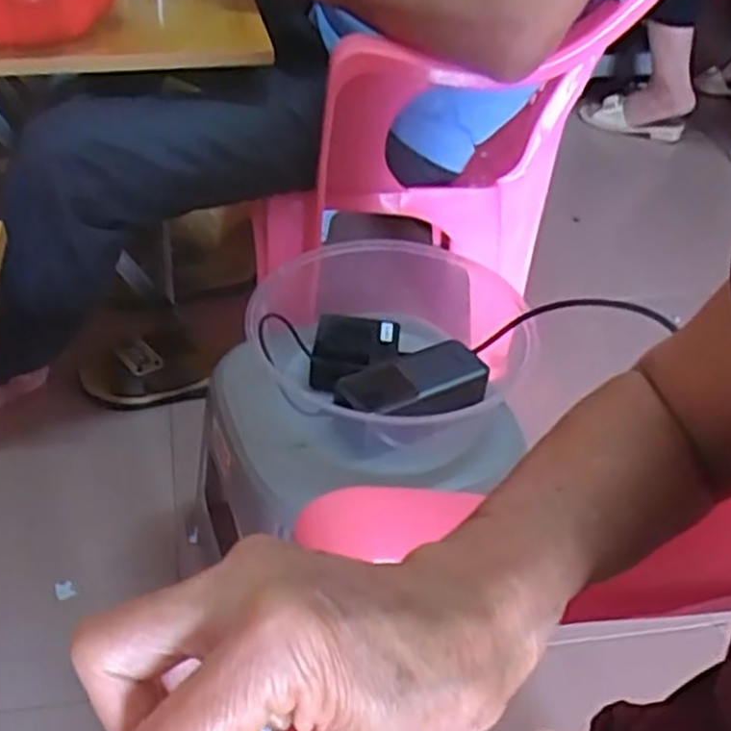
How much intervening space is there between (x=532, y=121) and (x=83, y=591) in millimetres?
819

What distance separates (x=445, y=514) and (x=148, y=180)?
0.550m

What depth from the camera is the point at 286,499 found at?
61.8 centimetres

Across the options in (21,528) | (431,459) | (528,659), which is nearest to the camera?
(528,659)

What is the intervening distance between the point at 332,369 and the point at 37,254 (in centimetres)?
36.3

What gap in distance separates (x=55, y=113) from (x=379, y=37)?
32.7 centimetres

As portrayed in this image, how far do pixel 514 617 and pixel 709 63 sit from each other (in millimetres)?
2114

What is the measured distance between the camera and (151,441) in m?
1.006

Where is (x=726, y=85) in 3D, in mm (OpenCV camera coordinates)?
(889, -696, 2064)

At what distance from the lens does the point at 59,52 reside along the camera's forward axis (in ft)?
2.486

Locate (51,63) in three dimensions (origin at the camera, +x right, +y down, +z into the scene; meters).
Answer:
(-0.313, -0.301, 0.739)

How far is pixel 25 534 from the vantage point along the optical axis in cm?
87.5

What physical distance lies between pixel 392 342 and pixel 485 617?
517 mm

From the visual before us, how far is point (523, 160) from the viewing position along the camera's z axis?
3.384 feet

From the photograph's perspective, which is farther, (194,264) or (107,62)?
(194,264)

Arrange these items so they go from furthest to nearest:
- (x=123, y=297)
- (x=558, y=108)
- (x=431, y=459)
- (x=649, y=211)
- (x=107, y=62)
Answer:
(x=649, y=211)
(x=123, y=297)
(x=558, y=108)
(x=107, y=62)
(x=431, y=459)

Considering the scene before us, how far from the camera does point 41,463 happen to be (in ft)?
3.172

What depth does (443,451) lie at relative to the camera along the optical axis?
2.170 feet

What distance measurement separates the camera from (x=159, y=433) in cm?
101.8

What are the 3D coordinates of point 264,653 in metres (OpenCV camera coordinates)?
(-0.023, 0.065, 0.169)

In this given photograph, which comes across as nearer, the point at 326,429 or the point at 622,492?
the point at 622,492

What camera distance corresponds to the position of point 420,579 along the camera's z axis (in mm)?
218

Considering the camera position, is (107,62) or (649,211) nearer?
(107,62)
